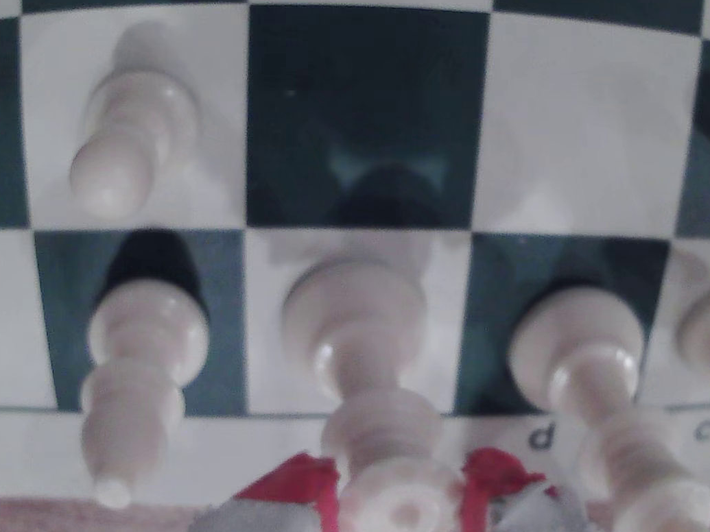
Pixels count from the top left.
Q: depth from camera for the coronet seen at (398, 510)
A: Roughly 109 mm.
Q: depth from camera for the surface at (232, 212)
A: Roughly 139 mm.
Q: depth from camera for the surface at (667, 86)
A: Roughly 134 mm.
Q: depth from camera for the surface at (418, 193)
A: Roughly 140 mm.
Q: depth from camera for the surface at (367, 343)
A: Roughly 134 mm.
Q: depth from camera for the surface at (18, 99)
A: Roughly 127 mm.
